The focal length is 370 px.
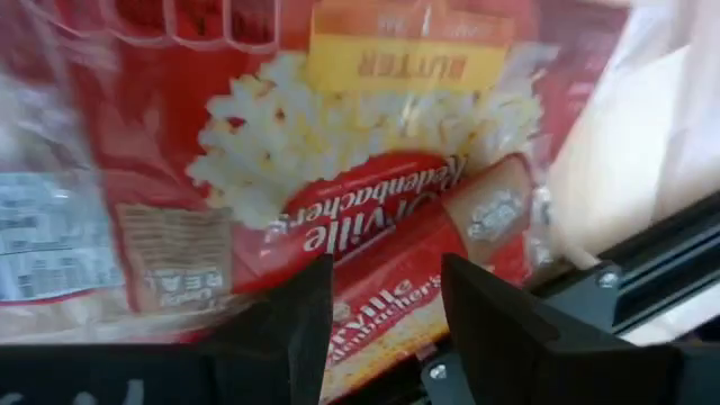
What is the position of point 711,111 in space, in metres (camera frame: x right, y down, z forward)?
(0.191, -0.050, 0.194)

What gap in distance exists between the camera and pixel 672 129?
19.0cm

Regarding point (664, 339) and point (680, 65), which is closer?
point (680, 65)

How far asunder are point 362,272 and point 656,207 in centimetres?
20.8

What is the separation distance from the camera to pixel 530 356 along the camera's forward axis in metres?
0.062

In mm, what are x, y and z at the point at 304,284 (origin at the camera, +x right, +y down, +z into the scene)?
(-12, 18, 82)

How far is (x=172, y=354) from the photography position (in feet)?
0.111

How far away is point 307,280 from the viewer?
0.084 metres

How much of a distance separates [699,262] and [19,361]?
345 mm

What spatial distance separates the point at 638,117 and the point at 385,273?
0.154 m

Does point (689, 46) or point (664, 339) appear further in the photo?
point (664, 339)

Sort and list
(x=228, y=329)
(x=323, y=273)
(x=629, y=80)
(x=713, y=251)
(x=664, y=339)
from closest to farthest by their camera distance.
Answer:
(x=228, y=329), (x=323, y=273), (x=629, y=80), (x=713, y=251), (x=664, y=339)

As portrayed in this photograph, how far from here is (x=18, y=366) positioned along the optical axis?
0.034 m

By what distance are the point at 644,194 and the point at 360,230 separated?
186 mm

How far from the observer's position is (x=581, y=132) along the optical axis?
17.0cm

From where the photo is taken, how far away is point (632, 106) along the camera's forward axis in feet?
0.565

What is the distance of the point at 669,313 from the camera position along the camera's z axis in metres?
0.284

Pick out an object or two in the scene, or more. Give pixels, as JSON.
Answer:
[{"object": "red bag", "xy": [336, 169]}]
